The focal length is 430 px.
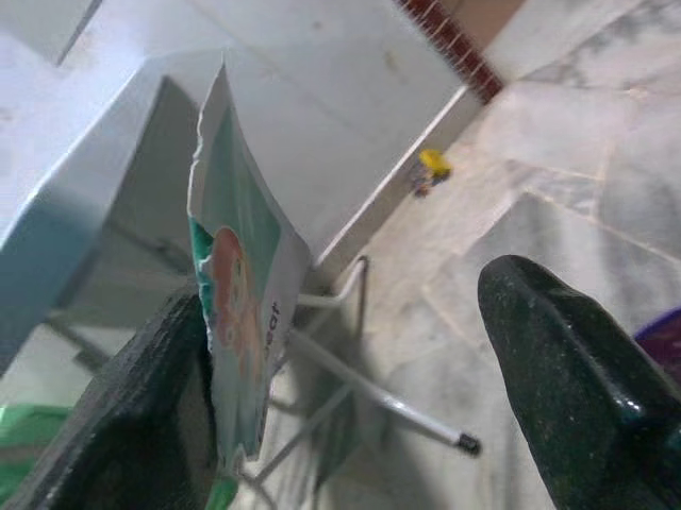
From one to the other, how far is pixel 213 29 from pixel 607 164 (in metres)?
0.848

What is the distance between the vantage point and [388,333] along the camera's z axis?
40.20 inches

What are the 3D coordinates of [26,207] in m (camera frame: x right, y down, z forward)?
(-0.196, -0.026, 0.265)

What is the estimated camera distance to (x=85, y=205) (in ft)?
0.974

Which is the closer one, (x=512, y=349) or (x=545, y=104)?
(x=512, y=349)

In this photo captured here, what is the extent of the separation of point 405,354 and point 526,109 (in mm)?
636

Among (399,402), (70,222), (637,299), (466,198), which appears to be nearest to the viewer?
(70,222)

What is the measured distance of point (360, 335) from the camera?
1.095m

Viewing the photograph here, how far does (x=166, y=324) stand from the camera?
6.6cm

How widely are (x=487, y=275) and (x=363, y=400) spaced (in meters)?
0.961

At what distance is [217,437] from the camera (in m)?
0.069

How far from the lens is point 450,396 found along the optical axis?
83.8 centimetres

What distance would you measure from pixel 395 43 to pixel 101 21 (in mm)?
629

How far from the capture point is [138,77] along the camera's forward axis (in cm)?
89.6

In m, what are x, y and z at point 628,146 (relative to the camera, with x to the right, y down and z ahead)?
(0.540, -0.194, 0.806)

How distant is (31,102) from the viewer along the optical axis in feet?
3.012

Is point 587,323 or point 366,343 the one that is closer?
point 587,323

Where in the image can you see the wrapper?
(238, 296)
